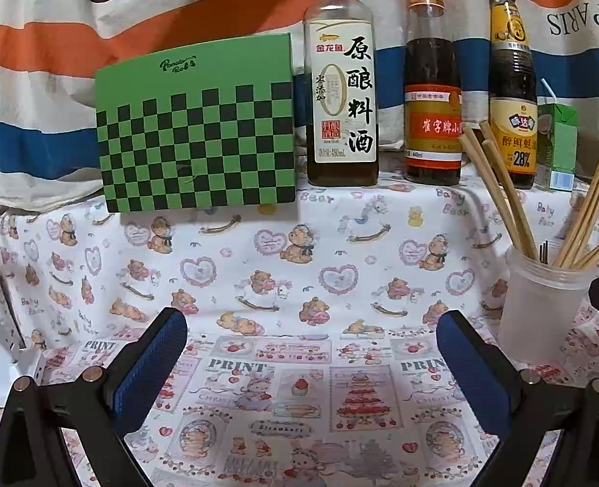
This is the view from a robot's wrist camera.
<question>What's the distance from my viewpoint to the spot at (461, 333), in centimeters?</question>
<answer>8.5</answer>
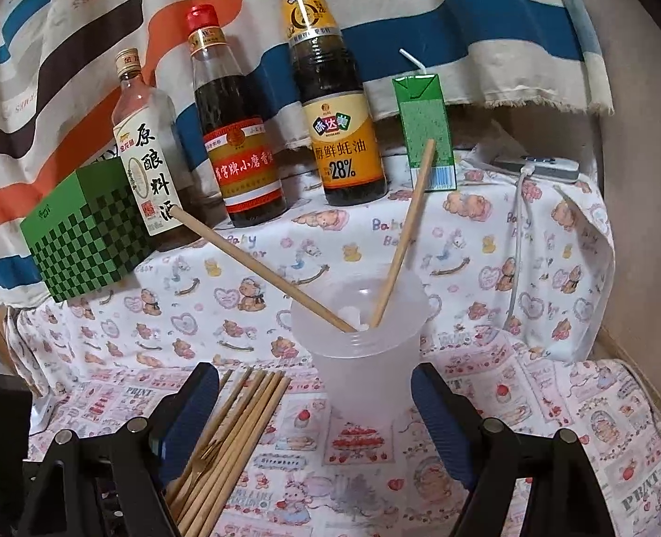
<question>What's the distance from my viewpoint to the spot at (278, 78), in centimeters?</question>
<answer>23.6</answer>
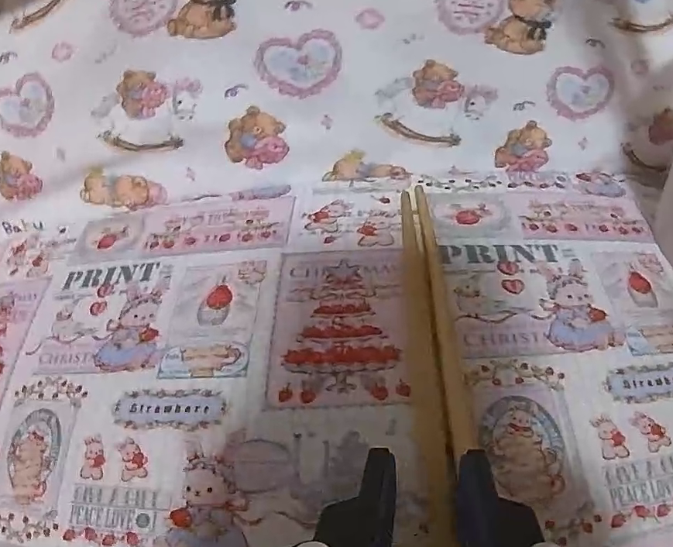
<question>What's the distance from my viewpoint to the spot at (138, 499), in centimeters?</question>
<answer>13.1</answer>
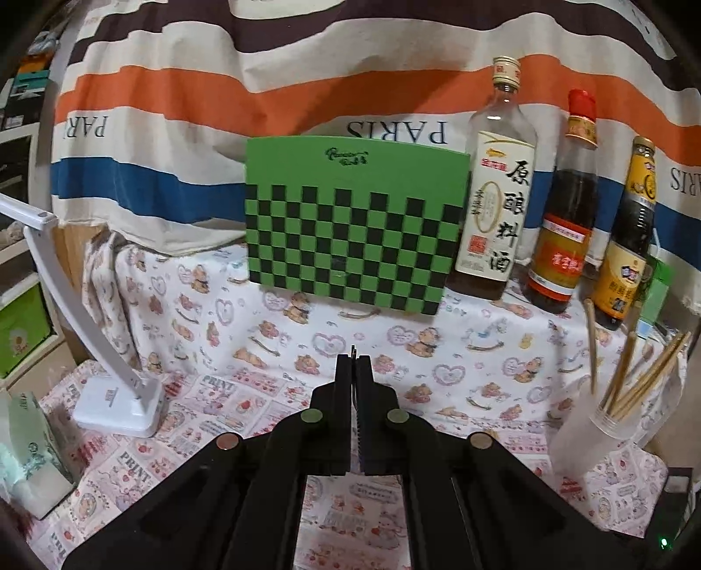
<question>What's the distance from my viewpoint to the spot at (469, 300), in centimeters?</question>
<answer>24.5</answer>
